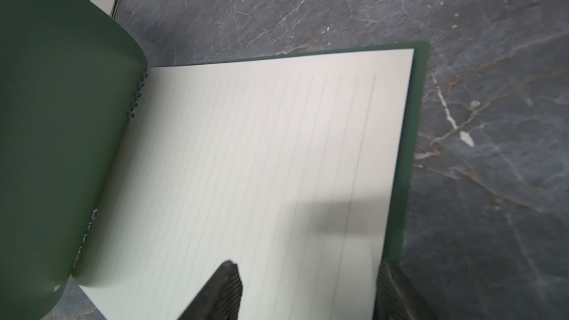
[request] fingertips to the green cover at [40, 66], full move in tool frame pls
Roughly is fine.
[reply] The hand-frame displacement from the fingertips to the green cover at [40, 66] is 17cm left, 4cm up and 10cm forward.
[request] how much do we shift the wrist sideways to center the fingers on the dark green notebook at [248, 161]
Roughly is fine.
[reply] For the fingers to line up with the dark green notebook at [248, 161], the hand should shift 4cm left.
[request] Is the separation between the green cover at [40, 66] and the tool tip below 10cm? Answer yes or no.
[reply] no
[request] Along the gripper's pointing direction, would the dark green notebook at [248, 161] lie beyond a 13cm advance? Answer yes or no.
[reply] no
